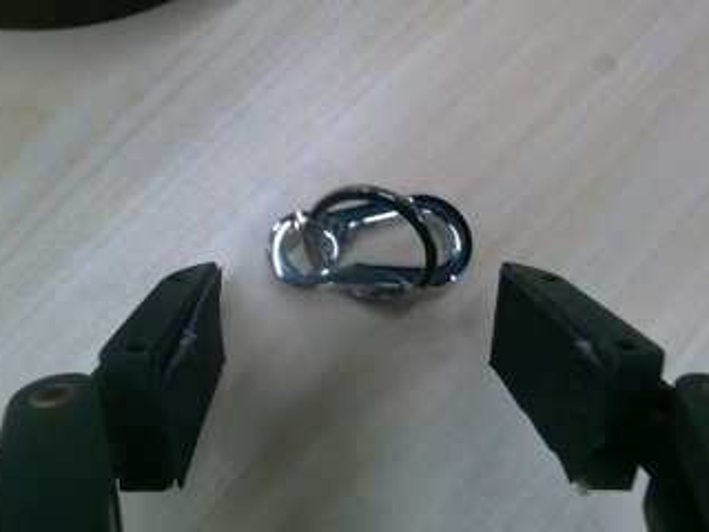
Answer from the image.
Please determine how far apart the surface at (x=371, y=23) and the surface at (x=54, y=267) are.

3.9 inches

For the log: distance between the surface at (x=107, y=205) and the surface at (x=14, y=205)?

0.8 inches

Tell me the distance from the viewpoint to the surface at (x=54, y=267).

4.1 inches

What's the distance from my viewpoint to the surface at (x=14, y=205)?

4.1 inches

Give the 3D distance separating the surface at (x=433, y=382) and the surface at (x=351, y=34).

3.6 inches

